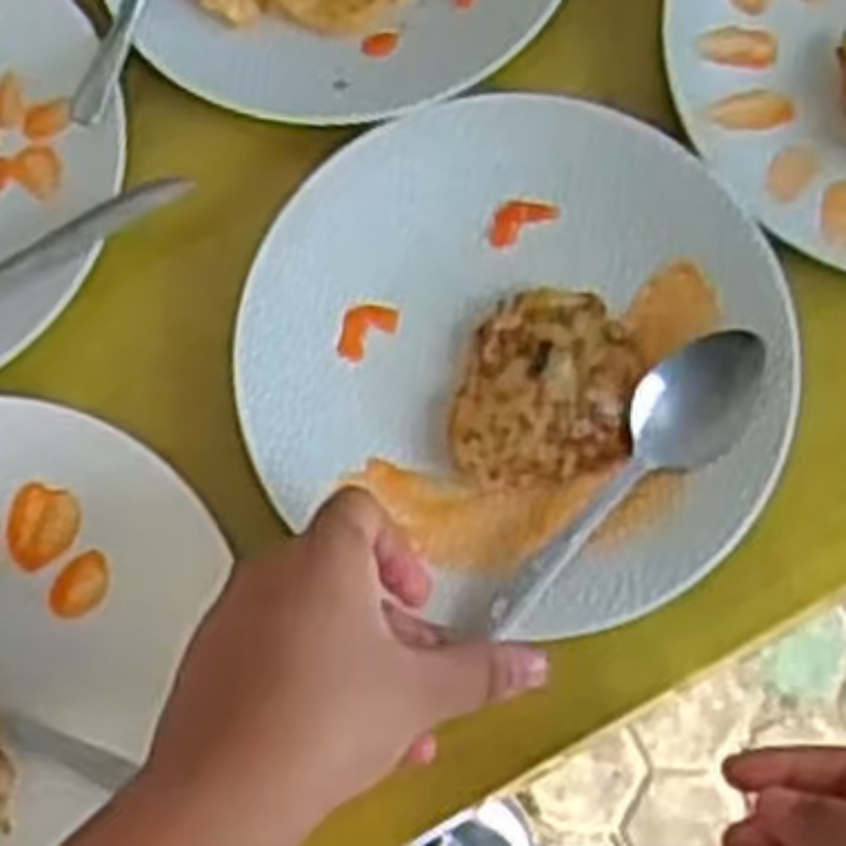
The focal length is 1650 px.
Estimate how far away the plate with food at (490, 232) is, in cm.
62.0
